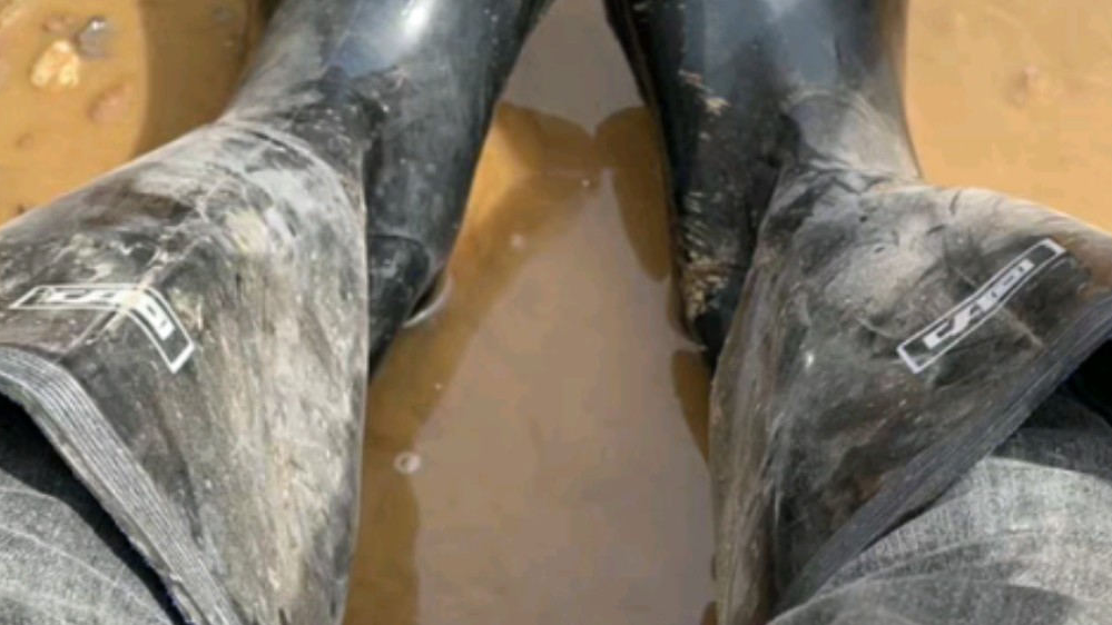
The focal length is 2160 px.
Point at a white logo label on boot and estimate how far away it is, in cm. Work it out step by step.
Position in the image: (122, 303)
Edge pixels: (38, 286), (196, 345)
Span in pixels = sqrt((196 - 38)^2 + (345 - 286)^2) = 169 px
Physical span: about 4.9 cm
Distance = focal length * physical span / span in pixels = 2160 * 4.9 / 169 = 62.6 cm
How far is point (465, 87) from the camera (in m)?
0.89
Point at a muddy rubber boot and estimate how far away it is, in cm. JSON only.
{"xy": [297, 174], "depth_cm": 76.6}
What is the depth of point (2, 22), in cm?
93.7
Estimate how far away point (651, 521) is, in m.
0.85
